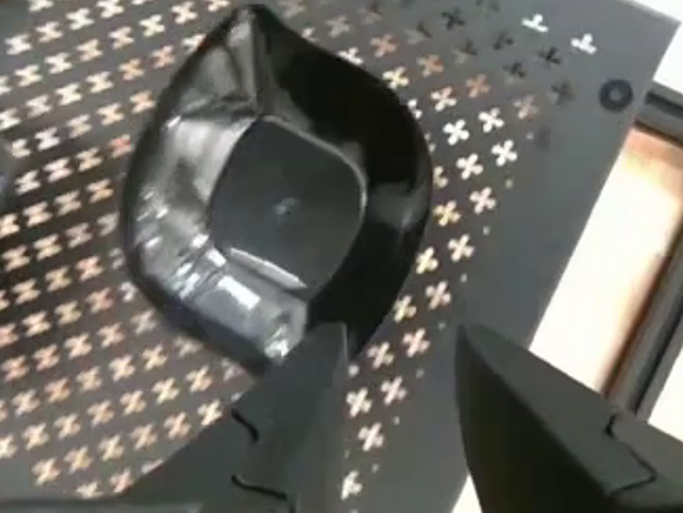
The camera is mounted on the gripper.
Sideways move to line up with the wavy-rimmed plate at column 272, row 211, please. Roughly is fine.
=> left 3 cm
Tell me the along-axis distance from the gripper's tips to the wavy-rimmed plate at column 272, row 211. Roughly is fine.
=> 9 cm
